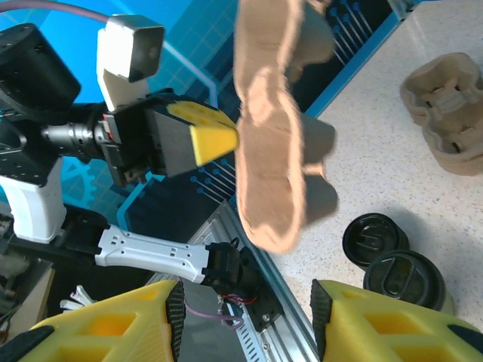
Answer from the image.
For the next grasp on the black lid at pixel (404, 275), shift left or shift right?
Right.
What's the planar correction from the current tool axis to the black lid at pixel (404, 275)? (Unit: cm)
Right 18.5cm, then down 17.2cm.
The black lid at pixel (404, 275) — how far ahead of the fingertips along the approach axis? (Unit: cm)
18.9cm.
